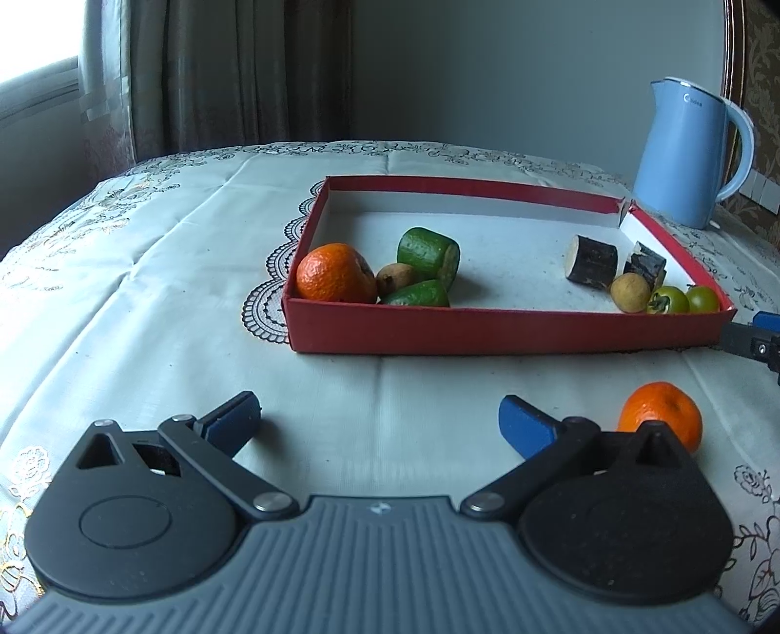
Q: In the photo, is the red tray at column 524, row 232 right or left of the small brown fruit at column 394, row 278?
[A] left
[B] right
A: B
Q: Would the orange at column 331, row 273 be narrow enough to fit between fingers spread 1 inch apart?
[A] No
[B] Yes
A: A
Q: With the small brown fruit at column 394, row 278 as the reference, is the blue kettle to its left or right in the image?
[A] left
[B] right
A: B
Q: To place the blue kettle at the orange at column 331, row 273, which direction across the image would it travel, left or right?
[A] right
[B] left
A: B
Q: From where the camera sits, is the red tray at column 524, row 232 closer or farther than the small brown fruit at column 394, row 278?
[A] farther
[B] closer
A: A
Q: would the red tray at column 524, row 232 travel farther from the camera or closer to it on its way to the orange at column 331, row 273?
[A] closer
[B] farther
A: A
